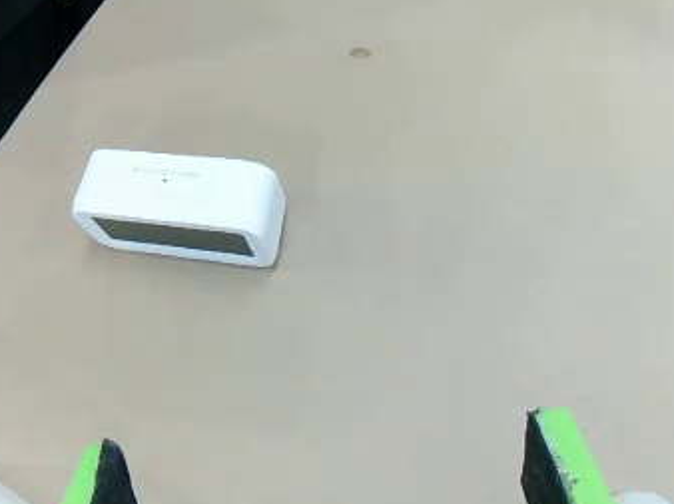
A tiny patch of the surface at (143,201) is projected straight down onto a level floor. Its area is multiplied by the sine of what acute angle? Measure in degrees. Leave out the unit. 86
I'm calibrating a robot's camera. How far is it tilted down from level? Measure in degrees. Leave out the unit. 70
